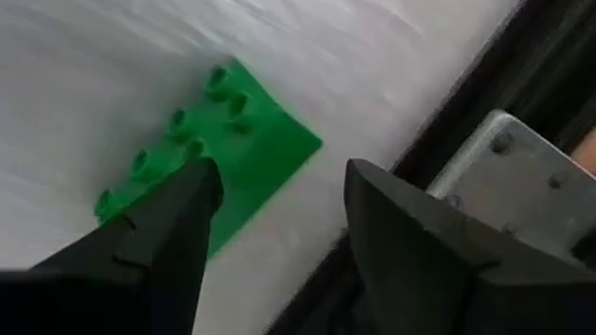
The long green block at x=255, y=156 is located 0.008m from the end effector's fingertips.
